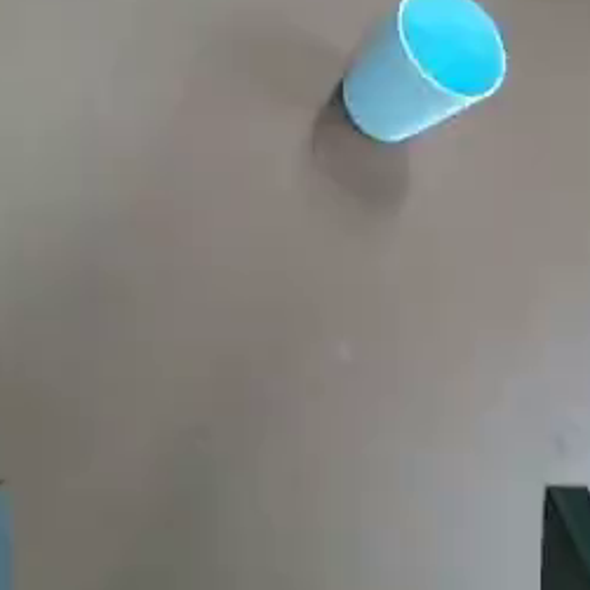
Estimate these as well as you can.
Input: Would the horizontal pixel coordinate of the centre be larger than that of the light-blue cup?
Output: no
Input: Which side of centre would the light-blue cup appear on in a copy of this photo wrongly mirrored left-to-right once, right or left?
Output: left
